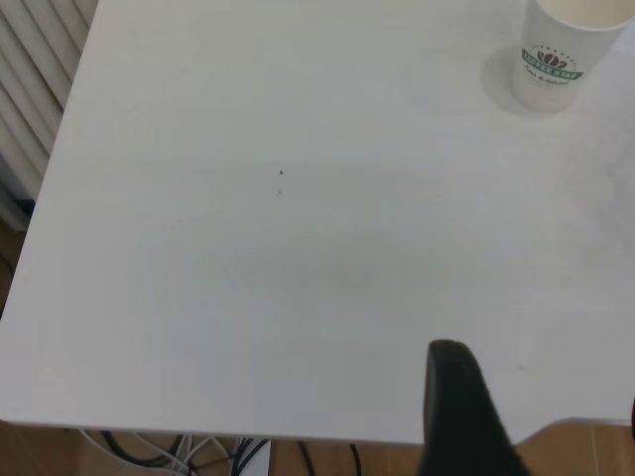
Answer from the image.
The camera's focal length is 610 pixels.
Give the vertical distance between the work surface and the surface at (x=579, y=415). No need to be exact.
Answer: 0 cm
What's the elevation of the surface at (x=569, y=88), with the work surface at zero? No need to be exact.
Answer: 4 cm
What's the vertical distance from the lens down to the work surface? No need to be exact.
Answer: 48 cm
